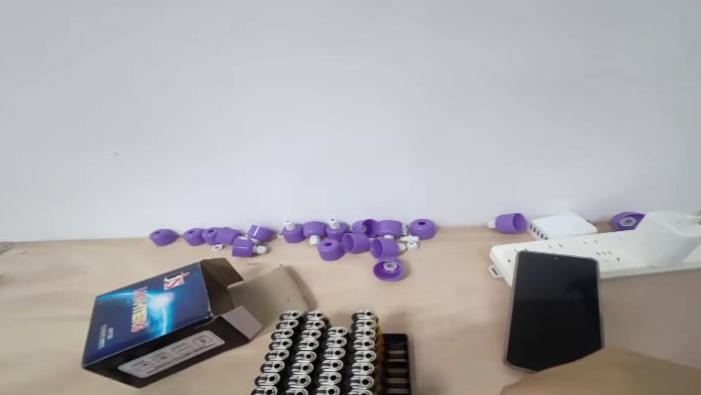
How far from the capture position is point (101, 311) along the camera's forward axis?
32.0cm

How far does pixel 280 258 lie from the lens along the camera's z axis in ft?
1.570

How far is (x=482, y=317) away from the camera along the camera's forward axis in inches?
12.35

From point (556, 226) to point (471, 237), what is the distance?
0.360 ft

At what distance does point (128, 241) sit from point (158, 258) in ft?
0.304

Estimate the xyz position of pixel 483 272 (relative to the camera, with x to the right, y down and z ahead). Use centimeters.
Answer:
(17.2, 13.0, 38.4)

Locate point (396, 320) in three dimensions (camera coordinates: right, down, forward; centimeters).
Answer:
(5.2, 18.5, 32.7)

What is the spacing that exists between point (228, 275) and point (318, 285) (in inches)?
5.12

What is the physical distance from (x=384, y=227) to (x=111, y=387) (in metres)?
0.419

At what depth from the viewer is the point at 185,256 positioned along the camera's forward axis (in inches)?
21.57

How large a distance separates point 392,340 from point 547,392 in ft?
0.668

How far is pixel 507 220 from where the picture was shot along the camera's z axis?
433 mm

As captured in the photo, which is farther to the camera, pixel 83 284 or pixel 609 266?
pixel 83 284

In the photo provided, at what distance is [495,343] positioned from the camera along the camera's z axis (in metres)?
0.277

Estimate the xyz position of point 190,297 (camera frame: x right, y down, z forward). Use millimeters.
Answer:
(-173, 143, 319)

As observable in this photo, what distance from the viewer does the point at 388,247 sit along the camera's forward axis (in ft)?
1.354

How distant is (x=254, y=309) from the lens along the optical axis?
0.377m

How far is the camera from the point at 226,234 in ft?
1.725

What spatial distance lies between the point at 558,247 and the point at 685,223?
4.50 inches
